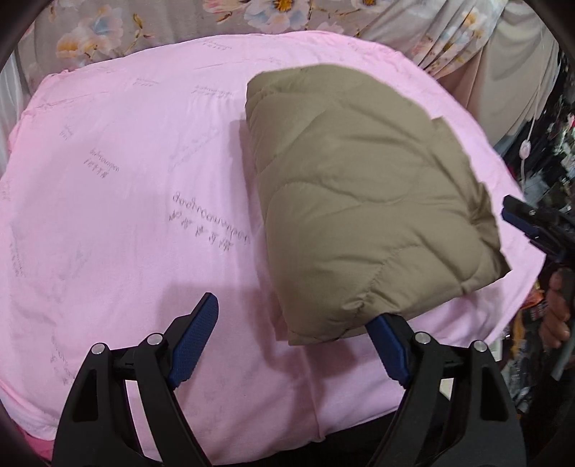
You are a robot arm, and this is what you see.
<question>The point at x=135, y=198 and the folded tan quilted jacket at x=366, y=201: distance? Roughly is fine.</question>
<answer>10 inches</answer>
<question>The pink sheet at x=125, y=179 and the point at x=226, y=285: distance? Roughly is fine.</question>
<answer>8 inches</answer>
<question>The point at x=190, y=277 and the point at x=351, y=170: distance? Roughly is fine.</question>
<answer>6 inches</answer>
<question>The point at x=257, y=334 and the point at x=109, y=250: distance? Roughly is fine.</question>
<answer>7 inches</answer>
